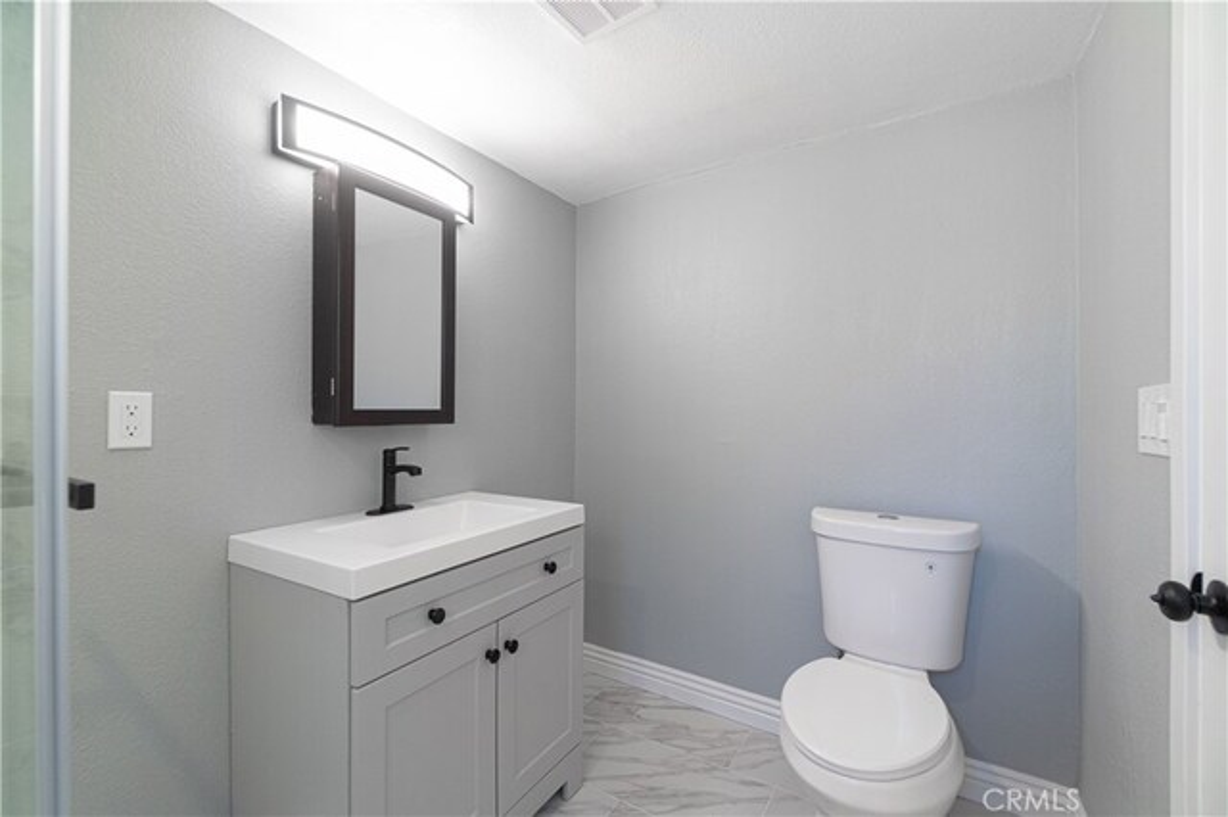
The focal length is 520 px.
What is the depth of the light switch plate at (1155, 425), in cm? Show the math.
Edge pixels: (1153, 385), (1153, 455)
Real size ≈ 13.5 cm
Apparent size = 455 - 385 = 70 px
Depth = focal length × real size / apparent size = 520 × 13.5 / 70 = 100.3 cm
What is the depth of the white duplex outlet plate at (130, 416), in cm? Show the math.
Edge pixels: (130, 391), (130, 450)
Real size ≈ 12.7 cm
Apparent size = 450 - 391 = 59 px
Depth = focal length × real size / apparent size = 520 × 12.7 / 59 = 111.9 cm
